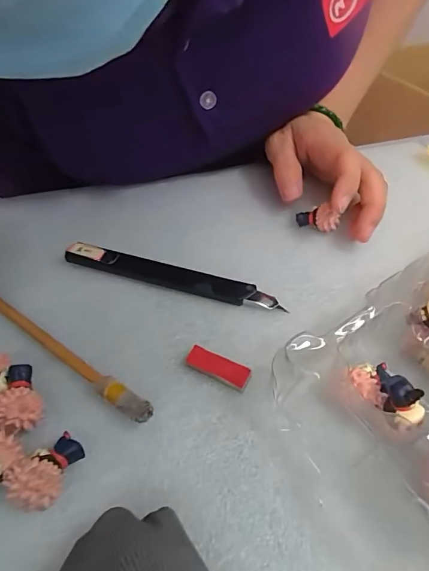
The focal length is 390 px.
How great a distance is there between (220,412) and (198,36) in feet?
0.62

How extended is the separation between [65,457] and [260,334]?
0.369ft

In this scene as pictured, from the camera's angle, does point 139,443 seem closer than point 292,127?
Yes

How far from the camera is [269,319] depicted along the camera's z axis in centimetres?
22.4

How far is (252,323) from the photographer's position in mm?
222

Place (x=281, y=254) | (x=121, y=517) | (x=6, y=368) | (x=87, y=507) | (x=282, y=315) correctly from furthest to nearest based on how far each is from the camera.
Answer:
(x=281, y=254), (x=282, y=315), (x=6, y=368), (x=87, y=507), (x=121, y=517)

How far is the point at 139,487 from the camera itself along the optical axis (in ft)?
0.53

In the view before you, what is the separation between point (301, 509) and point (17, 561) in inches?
4.36

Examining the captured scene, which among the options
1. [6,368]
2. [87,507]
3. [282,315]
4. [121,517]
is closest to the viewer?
[121,517]

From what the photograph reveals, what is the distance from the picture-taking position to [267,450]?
0.566 feet

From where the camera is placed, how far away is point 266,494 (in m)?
0.16

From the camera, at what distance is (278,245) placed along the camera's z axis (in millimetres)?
275

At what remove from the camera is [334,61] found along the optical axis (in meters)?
0.27

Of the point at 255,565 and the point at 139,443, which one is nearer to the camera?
the point at 255,565

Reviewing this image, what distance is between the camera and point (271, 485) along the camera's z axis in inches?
6.42

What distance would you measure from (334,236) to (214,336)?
4.89 inches

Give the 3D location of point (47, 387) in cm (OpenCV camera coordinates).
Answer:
(-8.3, 5.1, 19.3)

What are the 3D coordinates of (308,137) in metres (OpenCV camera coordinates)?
(0.068, -0.107, 0.279)

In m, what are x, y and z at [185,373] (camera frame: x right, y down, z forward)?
(-0.015, 0.046, 0.201)

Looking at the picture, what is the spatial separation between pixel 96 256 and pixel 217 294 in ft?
0.27

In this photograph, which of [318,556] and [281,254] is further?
[281,254]

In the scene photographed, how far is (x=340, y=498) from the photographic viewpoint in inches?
6.24

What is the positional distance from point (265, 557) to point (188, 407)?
0.07 metres
